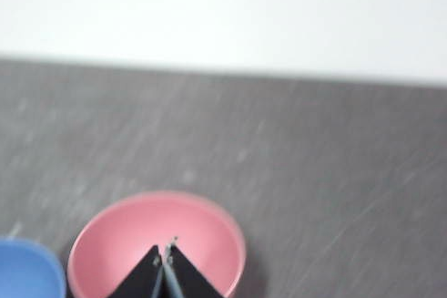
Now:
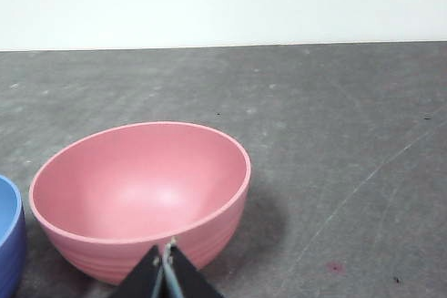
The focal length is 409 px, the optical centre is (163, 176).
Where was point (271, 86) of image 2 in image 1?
[260, 126]
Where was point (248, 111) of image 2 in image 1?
[239, 156]
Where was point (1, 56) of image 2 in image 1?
[3, 64]
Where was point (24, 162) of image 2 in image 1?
[42, 202]
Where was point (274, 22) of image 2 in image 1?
[265, 52]
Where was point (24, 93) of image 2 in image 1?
[32, 116]
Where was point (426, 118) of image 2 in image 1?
[389, 176]
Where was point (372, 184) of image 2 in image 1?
[338, 246]
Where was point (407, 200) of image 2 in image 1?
[364, 264]
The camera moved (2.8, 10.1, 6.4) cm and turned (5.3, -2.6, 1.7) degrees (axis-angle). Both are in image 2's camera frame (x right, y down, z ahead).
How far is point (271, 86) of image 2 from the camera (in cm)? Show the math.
In image 1: (260, 126)
Lens distortion: small
Without the rotation = (260, 126) rotated by (-5.3, 2.6, -1.7) degrees = (278, 161)
Parallax in y = 161 − 86 = 75 px
Pixels from centre = 161 − 176 = -15 px
Depth = (focal length × move down − pixels from centre × move ahead) / parallax = (409 × 10.1 − (-15) × 6.4) / 75 = (4130.9 − (-96)) / 75 = 4226.9 / 75 = 56.4 cm
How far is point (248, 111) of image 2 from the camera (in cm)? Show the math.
In image 1: (239, 156)
Lens distortion: small
Without the rotation = (239, 156) rotated by (-5.3, 2.6, -1.7) degrees = (258, 191)
Parallax in y = 191 − 111 = 80 px
Pixels from centre = 191 − 176 = 15 px
Depth = (focal length × move down − pixels from centre × move ahead) / parallax = (409 × 10.1 − 15 × 6.4) / 80 = (4130.9 − 96) / 80 = 4034.9 / 80 = 50.4 cm
